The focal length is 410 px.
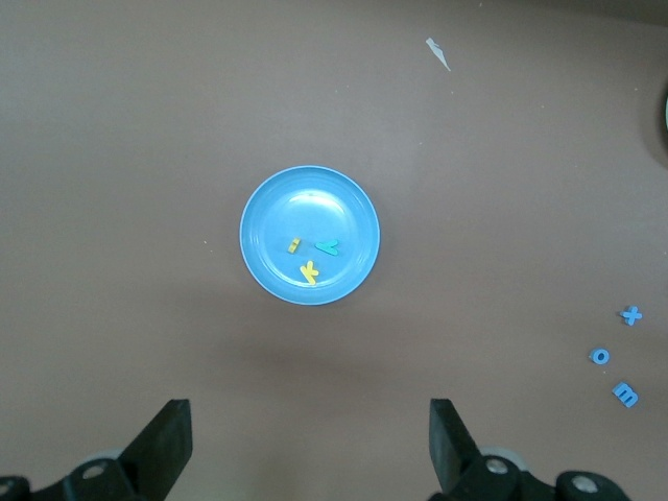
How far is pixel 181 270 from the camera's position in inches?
23.61

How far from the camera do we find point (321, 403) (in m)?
0.625

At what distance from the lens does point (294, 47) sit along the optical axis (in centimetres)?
56.9

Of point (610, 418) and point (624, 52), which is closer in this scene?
point (624, 52)

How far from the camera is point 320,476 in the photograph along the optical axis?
0.636m

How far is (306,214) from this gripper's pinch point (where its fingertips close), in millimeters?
442

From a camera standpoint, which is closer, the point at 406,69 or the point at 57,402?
the point at 406,69

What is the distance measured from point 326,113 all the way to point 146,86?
258mm

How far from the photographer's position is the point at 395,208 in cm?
59.6

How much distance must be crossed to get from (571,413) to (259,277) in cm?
53.4

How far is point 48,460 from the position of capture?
0.626 metres

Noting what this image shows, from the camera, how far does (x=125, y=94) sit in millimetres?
571

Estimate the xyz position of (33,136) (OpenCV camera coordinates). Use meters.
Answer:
(-0.435, -0.171, 0.575)

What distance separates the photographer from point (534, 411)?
0.634 meters

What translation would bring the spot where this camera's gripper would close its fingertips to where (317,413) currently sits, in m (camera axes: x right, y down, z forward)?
(-0.020, 0.184, 0.462)

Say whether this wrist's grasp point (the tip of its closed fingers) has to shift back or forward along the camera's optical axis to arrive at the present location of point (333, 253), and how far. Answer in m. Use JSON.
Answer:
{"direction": "forward", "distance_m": 0.426}

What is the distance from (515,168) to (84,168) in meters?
0.629

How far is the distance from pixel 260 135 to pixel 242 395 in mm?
392

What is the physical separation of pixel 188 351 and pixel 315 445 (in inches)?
9.68

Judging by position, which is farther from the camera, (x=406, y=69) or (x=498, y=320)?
(x=498, y=320)

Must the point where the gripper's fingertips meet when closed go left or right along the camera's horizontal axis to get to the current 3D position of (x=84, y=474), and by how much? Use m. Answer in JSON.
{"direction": "left", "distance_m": 0.054}

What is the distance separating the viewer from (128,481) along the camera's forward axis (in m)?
0.103

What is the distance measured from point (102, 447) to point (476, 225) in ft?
2.193

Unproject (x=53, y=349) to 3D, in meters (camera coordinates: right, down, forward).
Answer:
(-0.430, 0.143, 0.608)

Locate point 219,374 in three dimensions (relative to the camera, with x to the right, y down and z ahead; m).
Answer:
(-0.180, 0.182, 0.617)
